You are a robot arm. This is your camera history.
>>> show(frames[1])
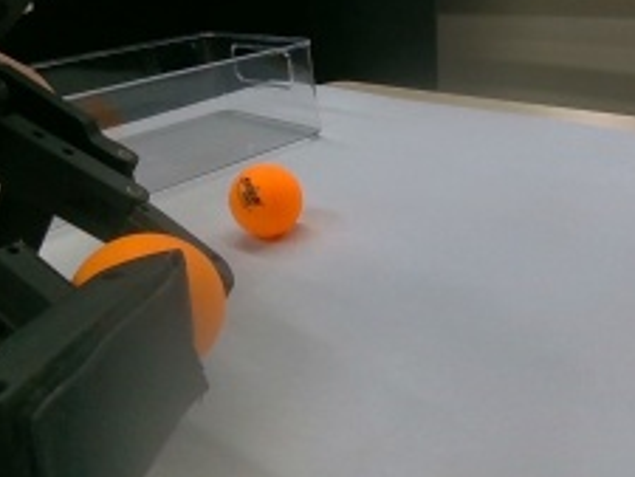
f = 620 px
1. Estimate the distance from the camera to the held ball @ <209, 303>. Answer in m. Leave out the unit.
0.171
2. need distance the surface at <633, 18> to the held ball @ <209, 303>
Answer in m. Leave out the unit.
1.597
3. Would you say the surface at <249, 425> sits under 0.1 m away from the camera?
no
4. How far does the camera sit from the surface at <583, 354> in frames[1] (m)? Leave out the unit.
0.217
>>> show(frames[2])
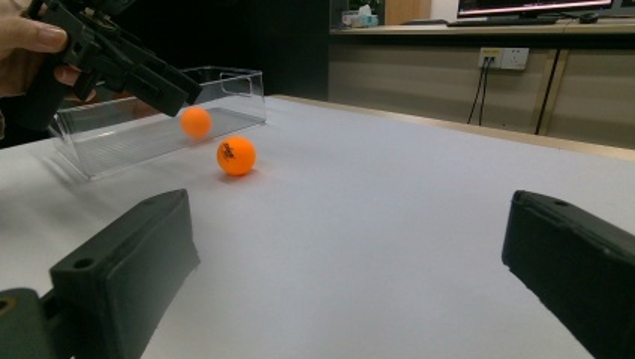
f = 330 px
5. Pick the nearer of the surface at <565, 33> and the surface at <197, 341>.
surface at <197, 341>
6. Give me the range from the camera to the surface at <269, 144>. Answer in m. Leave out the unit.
0.421
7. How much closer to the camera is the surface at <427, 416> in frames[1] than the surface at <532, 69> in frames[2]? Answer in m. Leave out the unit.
1.078
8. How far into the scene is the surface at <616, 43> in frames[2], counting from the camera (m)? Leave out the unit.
1.111
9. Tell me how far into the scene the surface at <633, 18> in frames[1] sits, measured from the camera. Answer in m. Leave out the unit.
1.418
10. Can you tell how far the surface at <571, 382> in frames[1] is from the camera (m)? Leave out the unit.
0.206
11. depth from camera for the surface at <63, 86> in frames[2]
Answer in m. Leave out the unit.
0.267
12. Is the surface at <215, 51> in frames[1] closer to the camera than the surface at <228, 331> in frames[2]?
no
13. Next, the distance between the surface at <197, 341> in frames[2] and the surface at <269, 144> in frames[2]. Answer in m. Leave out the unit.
0.285
